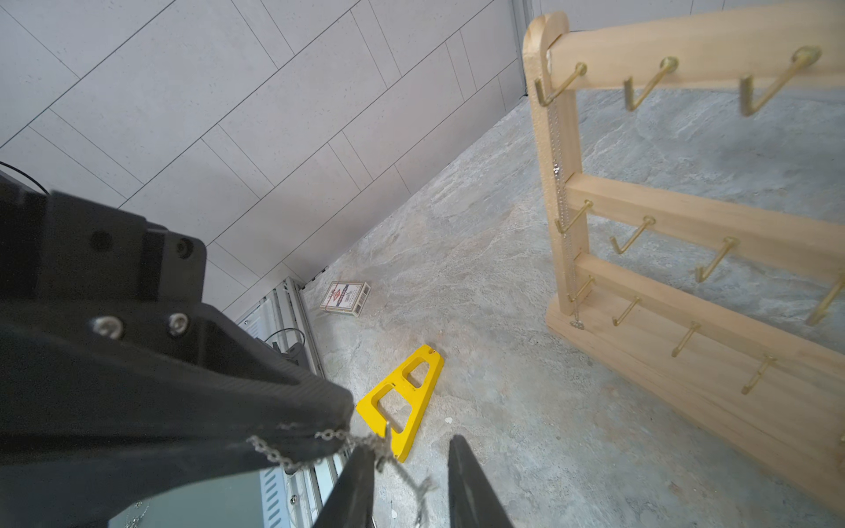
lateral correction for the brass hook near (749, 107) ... Right.
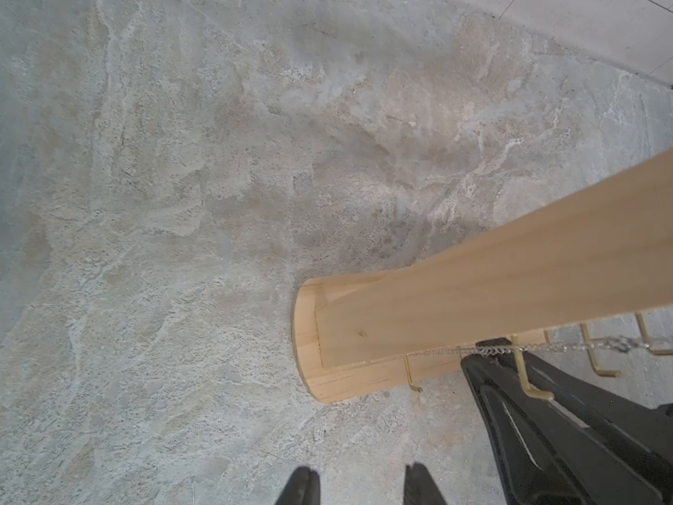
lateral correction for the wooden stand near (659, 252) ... Right.
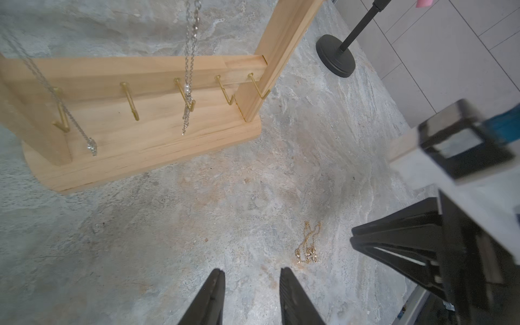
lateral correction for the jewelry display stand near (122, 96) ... Left.
